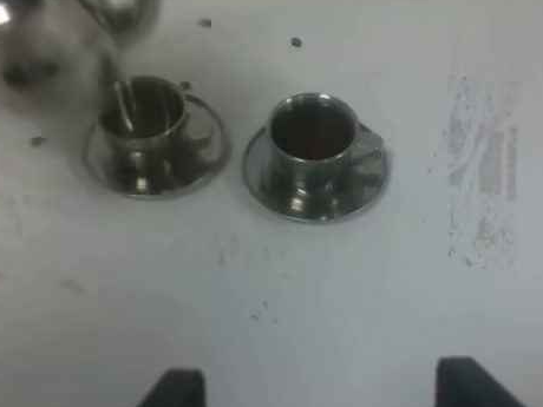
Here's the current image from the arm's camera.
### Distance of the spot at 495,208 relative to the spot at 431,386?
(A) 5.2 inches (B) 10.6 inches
A

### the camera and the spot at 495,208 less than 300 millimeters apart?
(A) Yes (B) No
B

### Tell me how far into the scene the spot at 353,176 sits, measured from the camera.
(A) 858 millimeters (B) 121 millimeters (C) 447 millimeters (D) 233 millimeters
C

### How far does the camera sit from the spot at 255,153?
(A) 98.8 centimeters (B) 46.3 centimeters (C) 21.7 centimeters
B

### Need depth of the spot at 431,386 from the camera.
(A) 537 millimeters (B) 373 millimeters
B

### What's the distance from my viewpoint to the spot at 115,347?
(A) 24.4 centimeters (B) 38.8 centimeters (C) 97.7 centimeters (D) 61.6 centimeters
B

